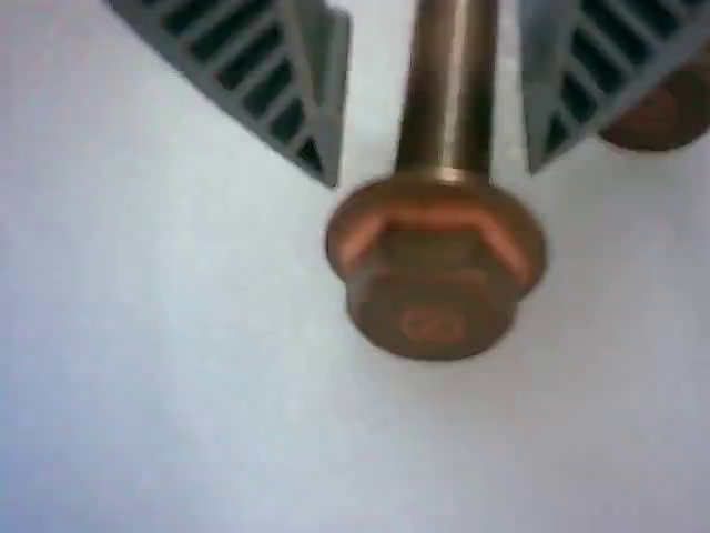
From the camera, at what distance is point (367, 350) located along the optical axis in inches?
6.44

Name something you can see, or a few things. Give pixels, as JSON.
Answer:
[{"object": "bolt", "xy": [434, 267]}]

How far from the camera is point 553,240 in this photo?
14.8 cm

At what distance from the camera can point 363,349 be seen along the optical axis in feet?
0.536
